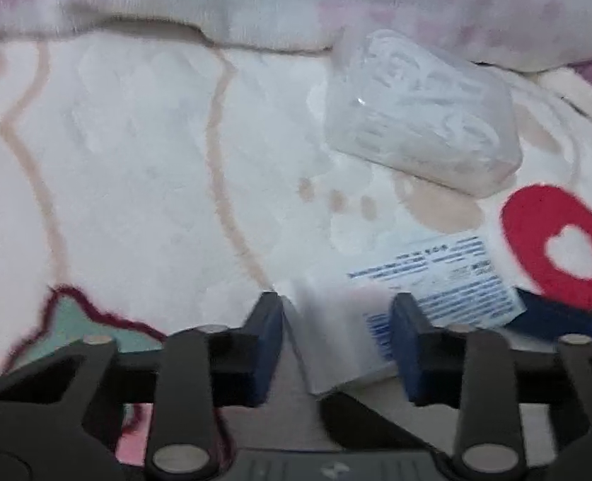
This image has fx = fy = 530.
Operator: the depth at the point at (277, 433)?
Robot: Around 0.155 meters.
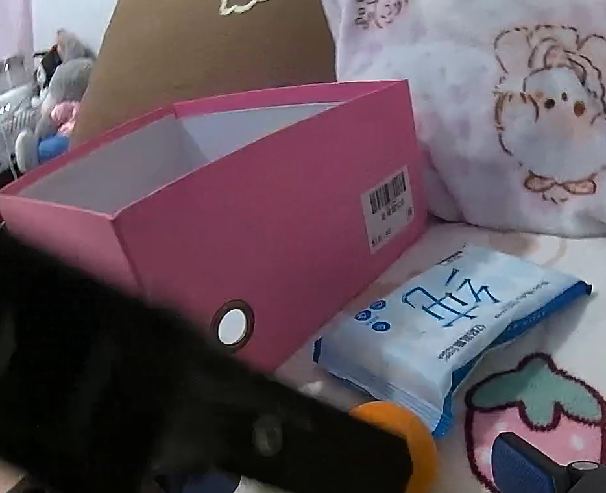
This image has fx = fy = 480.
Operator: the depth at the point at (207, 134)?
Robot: Around 0.458 meters.
